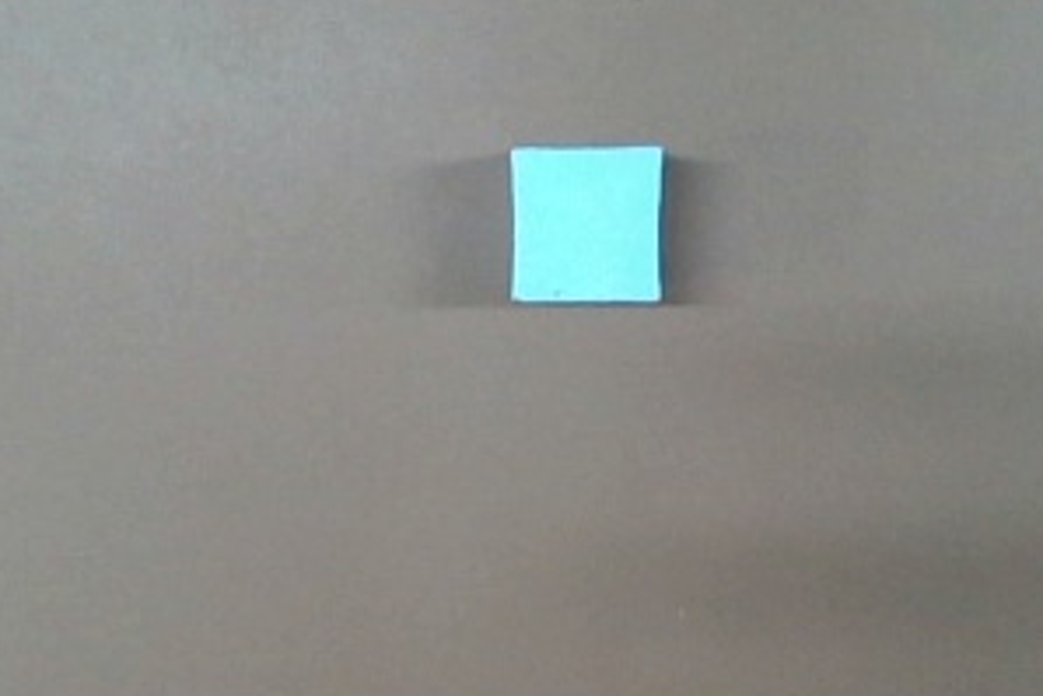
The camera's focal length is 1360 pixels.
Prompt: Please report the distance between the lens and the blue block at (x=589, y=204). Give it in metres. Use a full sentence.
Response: The distance from the camera to the blue block at (x=589, y=204) is 0.535 metres.

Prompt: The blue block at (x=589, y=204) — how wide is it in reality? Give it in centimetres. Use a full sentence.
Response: The estimated width of the blue block at (x=589, y=204) is 5.7 centimetres.

